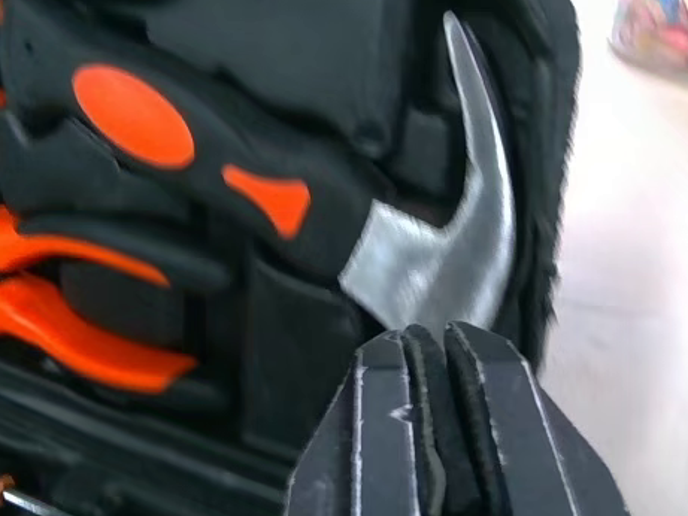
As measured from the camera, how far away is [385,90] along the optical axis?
5.17 inches

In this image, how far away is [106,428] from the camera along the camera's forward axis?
7.01 inches

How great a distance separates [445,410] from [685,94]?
12.96 inches

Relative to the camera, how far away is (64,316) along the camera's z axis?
0.185m

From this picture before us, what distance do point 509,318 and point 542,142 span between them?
0.040m

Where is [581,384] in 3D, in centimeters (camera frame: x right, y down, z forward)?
(8.0, 4.3, 19.3)

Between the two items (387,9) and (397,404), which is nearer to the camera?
(397,404)

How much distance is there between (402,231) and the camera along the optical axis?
5.31 inches

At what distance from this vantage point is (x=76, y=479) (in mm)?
174

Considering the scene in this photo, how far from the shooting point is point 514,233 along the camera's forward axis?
0.412ft

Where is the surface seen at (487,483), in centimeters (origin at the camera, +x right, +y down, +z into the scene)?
(1.5, 2.3, 5.9)

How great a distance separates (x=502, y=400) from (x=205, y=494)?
0.401 ft

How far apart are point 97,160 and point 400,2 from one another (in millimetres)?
92

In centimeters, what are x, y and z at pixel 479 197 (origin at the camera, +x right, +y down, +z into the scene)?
(2.9, -1.3, 12.6)

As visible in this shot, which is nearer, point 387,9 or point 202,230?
point 387,9

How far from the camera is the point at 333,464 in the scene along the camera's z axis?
6.1 cm

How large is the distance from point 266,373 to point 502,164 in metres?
0.082

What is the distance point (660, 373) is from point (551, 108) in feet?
0.395

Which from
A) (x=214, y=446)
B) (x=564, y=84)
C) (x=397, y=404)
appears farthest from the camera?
(x=214, y=446)

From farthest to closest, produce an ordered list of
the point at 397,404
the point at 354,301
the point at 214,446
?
1. the point at 214,446
2. the point at 354,301
3. the point at 397,404

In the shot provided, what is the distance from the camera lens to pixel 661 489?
16.3 centimetres

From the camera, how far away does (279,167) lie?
0.140 metres
